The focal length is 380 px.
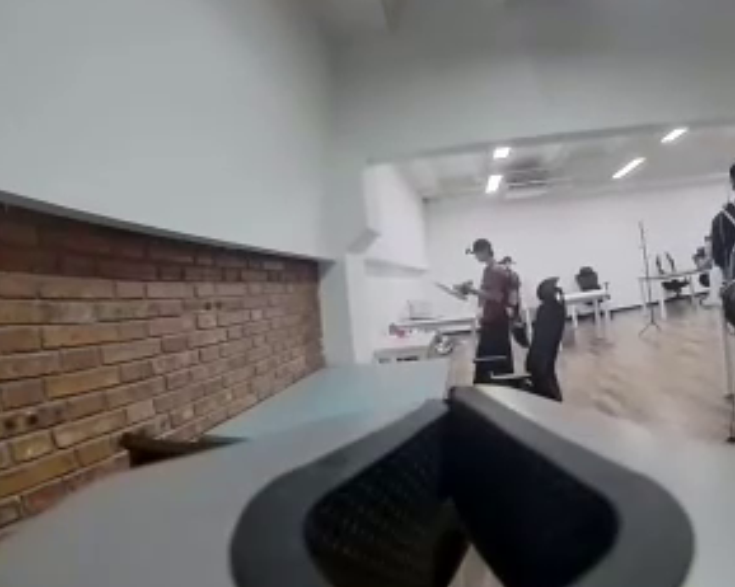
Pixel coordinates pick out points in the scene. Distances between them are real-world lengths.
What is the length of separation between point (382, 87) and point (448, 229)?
8.834ft

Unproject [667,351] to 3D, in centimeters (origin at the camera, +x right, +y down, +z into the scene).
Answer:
(312.9, 77.2, 340.6)

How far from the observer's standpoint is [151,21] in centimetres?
87.4

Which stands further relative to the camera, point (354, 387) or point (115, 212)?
point (354, 387)

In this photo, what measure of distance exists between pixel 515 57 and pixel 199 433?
2.74m

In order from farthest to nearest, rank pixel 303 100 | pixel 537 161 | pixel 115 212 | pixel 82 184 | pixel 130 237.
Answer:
pixel 537 161 → pixel 303 100 → pixel 130 237 → pixel 115 212 → pixel 82 184

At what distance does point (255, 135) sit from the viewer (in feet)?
4.93

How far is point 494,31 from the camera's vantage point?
7.133ft

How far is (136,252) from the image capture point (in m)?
1.09

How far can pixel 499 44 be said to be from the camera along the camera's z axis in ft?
7.12

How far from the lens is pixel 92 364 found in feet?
3.04

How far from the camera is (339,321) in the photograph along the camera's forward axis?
241.4cm

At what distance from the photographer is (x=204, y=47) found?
112.3 cm

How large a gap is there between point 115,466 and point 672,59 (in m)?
3.61

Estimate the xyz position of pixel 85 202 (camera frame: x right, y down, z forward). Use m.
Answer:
(-0.642, -0.175, 0.774)

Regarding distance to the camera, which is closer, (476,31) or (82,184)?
(82,184)

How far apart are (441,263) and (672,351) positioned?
9.587 feet

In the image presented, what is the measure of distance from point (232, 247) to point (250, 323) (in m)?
0.37

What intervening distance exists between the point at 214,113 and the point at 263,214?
468mm

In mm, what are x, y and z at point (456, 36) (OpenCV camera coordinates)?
(587, -1793, 2243)

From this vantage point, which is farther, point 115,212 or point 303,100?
point 303,100

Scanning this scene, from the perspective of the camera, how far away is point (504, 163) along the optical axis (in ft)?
14.31

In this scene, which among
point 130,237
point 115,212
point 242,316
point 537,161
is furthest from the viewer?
point 537,161
